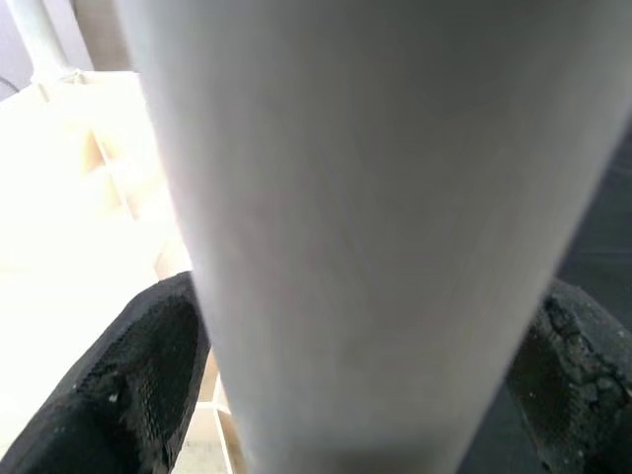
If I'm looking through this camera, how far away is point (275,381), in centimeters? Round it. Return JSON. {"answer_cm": 6}
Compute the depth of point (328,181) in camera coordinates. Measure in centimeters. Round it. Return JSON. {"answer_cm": 5}
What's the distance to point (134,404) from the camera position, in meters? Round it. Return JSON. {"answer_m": 0.06}
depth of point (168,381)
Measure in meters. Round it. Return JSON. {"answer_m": 0.07}
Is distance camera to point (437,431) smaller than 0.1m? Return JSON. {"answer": true}
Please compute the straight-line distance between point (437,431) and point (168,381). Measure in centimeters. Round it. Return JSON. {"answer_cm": 5}
